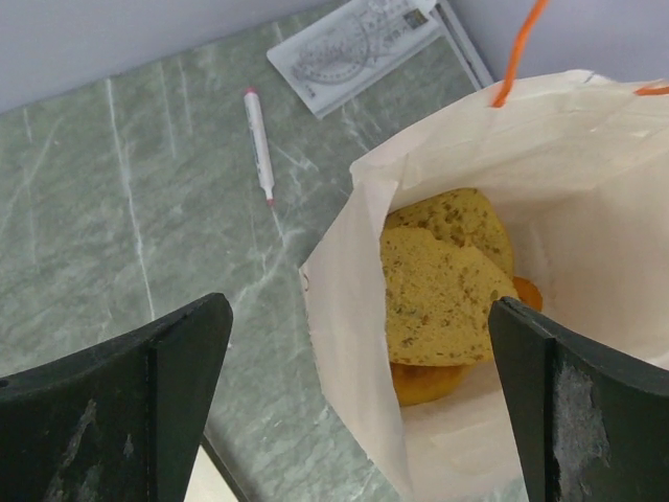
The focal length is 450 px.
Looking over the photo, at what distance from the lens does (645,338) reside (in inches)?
10.45

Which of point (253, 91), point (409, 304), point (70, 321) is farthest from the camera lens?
point (253, 91)

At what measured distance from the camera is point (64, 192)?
39.2cm

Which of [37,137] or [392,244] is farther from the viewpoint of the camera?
[37,137]

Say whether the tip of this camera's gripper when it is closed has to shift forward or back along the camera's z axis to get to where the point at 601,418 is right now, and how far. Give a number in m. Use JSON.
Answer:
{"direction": "back", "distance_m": 0.077}

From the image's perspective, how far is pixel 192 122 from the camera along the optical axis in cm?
41.9

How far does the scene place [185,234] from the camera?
402mm

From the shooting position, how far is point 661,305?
25.6 cm

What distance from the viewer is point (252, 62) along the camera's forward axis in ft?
1.434

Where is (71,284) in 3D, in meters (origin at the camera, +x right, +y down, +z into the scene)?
(-0.210, 0.027, 0.382)

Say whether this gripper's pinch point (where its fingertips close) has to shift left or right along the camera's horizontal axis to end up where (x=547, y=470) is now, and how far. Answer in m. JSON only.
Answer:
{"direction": "right", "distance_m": 0.039}

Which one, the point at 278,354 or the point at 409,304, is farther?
the point at 278,354

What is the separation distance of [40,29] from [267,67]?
6.93 inches

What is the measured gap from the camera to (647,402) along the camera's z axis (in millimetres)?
59

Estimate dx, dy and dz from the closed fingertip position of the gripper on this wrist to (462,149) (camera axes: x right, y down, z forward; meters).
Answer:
(0.050, -0.064, 0.052)

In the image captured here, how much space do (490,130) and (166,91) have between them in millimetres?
327

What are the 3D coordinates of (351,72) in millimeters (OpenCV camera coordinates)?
(18, -177, 449)

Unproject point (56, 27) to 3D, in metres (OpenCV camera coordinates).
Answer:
(-0.201, -0.163, 0.347)

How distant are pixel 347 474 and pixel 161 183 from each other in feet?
0.976

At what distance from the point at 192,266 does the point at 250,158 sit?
0.109 m

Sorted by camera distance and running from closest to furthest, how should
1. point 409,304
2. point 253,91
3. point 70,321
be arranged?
point 409,304, point 70,321, point 253,91

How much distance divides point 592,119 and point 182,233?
0.323m

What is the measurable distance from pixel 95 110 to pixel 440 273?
0.333 meters

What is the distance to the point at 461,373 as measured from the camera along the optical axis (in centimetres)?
27.5

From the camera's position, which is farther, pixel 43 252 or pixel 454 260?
pixel 43 252

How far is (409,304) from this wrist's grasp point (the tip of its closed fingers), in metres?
0.110

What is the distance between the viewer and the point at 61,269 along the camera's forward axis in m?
0.383
